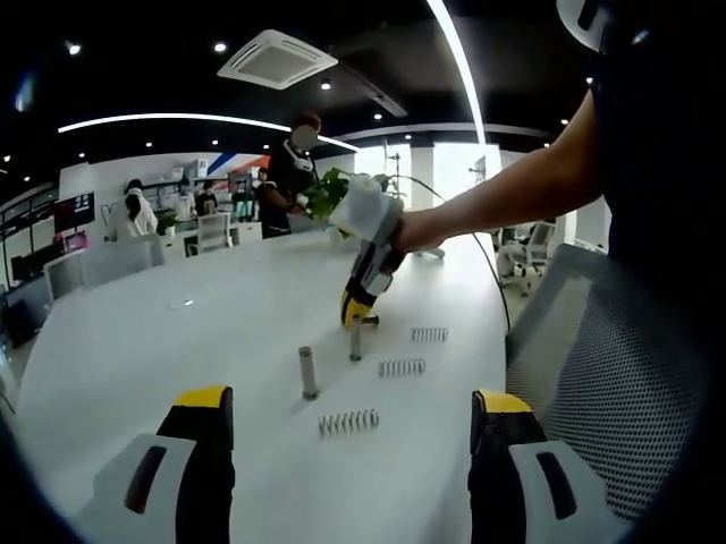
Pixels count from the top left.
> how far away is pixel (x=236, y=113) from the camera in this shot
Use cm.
roughly 309.9 centimetres
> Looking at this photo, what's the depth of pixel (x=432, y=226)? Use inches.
roughly 11.2 inches
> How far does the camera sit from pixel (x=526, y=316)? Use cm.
roughly 29.0 centimetres
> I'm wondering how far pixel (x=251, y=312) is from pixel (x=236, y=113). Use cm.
roughly 451.6 centimetres
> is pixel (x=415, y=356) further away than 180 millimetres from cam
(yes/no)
yes
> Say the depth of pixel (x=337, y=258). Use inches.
roughly 32.3 inches
